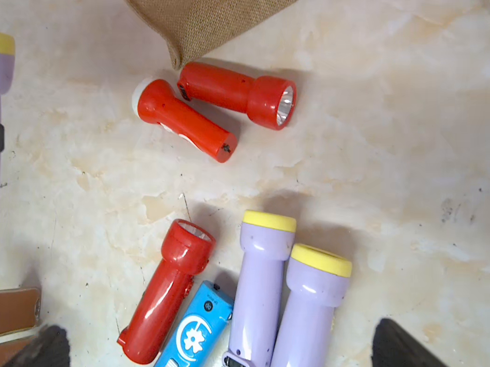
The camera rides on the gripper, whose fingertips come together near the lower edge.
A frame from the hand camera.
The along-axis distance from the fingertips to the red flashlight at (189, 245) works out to 15.2 cm.
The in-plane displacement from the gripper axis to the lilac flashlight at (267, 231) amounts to 3.6 cm to the right and 7.0 cm down.
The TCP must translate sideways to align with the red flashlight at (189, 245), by 2.8 cm to the left.
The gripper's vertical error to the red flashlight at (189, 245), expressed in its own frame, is 9.3 cm down.
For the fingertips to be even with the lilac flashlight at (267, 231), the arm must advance 14.0 cm.
